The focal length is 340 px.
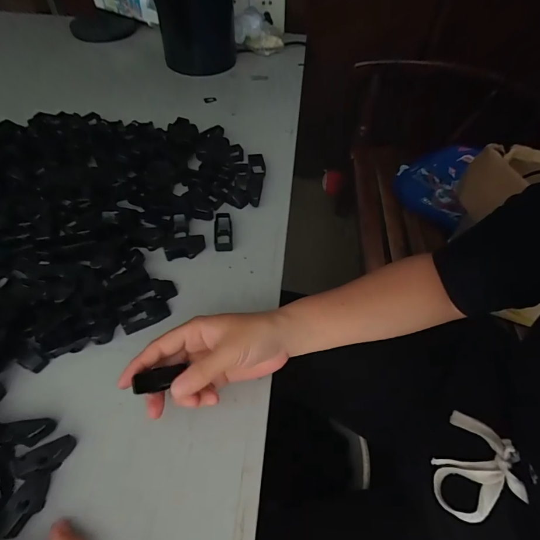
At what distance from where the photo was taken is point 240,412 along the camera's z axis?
1.027ft

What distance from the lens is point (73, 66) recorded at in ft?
2.699

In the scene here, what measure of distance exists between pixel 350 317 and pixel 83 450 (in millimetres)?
264

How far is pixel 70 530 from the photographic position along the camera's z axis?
0.823ft

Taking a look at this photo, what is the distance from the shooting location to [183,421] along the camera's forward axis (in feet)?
1.020

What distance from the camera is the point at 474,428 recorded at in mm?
323

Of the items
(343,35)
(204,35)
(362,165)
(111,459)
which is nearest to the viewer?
(111,459)

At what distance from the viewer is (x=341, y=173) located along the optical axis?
1.295m

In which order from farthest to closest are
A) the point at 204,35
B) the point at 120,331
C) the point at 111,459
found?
1. the point at 204,35
2. the point at 120,331
3. the point at 111,459

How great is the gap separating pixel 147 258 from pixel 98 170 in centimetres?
18.0

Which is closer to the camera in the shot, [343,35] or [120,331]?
[120,331]

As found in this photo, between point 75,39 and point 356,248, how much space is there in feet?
3.027

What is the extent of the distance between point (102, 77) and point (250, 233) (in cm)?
67.7

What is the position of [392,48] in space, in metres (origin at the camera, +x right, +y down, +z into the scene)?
(0.349, -0.630, 0.976)

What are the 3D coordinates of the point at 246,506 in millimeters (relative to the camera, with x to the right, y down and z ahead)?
(-19, 189, 275)

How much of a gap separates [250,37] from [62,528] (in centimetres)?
87.9

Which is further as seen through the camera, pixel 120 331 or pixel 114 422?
pixel 120 331

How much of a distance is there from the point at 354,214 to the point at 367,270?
0.776 feet

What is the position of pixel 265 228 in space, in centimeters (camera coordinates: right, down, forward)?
(-0.7, -5.5, 45.7)

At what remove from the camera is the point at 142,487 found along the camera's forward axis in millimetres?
282

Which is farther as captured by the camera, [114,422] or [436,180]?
[436,180]

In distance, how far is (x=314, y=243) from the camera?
1.072 meters

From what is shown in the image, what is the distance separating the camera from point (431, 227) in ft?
2.635
